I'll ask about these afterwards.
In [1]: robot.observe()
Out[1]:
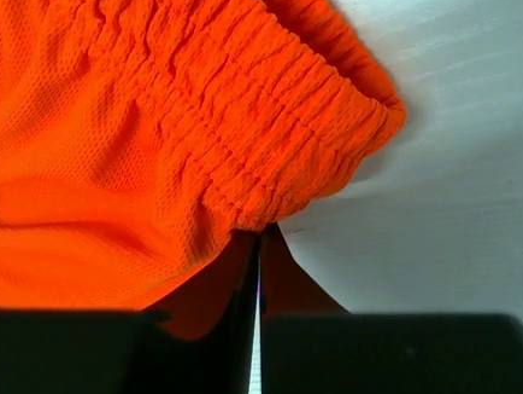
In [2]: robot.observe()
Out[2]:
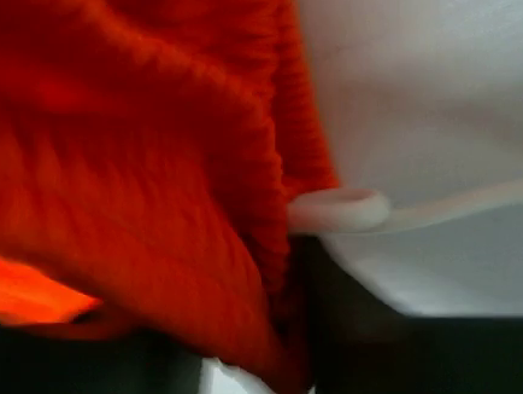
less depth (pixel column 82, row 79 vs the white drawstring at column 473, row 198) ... pixel column 82, row 79
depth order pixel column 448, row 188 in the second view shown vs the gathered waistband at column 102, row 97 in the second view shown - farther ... pixel column 448, row 188 in the second view shown
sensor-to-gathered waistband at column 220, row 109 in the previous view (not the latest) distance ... 13 centimeters
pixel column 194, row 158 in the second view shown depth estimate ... 10 centimeters
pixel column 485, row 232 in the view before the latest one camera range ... 15 centimeters
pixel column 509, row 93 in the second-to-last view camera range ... 13 centimeters
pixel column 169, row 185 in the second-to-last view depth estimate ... 14 centimeters
